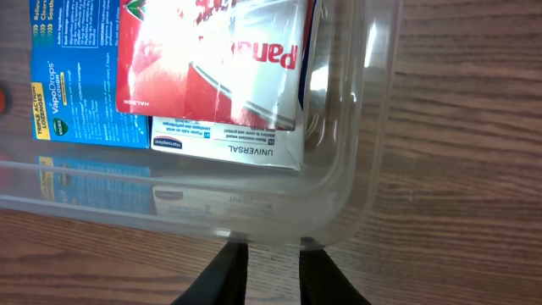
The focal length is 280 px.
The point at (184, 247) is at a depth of 204 millimeters.
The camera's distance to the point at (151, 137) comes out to 154 millimeters.
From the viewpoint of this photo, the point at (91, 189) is 215 millimeters away.
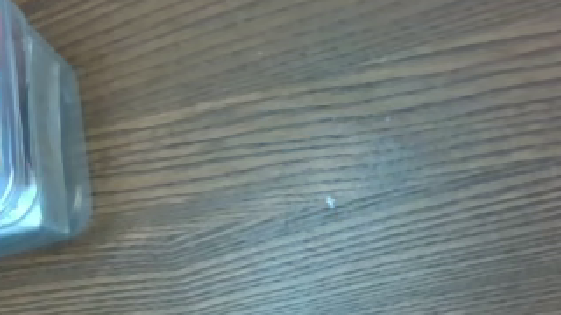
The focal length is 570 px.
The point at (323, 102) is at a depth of 319 millimeters.
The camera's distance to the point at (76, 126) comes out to 323 millimeters.
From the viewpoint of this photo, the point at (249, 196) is 310 millimeters away.
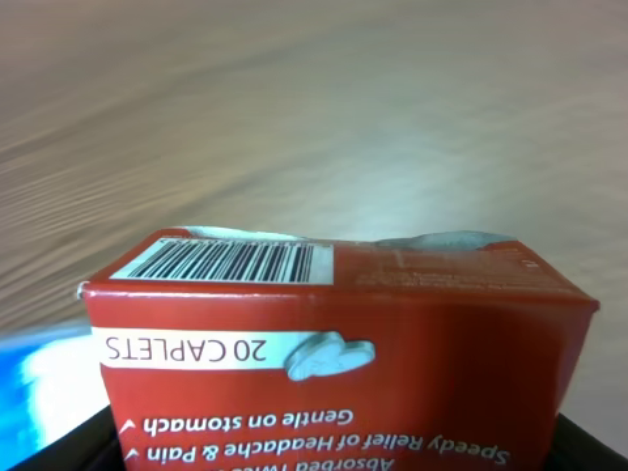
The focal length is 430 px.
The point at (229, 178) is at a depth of 332 millimeters.
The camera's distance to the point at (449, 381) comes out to 60 millimeters.
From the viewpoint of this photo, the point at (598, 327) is 264 millimeters away.
